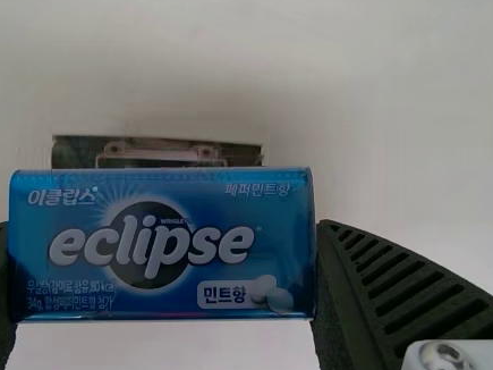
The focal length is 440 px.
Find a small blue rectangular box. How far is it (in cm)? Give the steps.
Position in the image: (186, 242)
Edge pixels: (8, 245), (315, 242)
Size in pixels = √((315 - 8)² + (245 - 242)²) = 307 px
True size ≈ 7.4 cm
Distance = focal length · true size / size in pixels = 440 · 7.4 / 307 = 10.6 cm
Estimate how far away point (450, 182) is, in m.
0.15
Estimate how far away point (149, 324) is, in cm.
14.6
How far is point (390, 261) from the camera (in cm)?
9.7
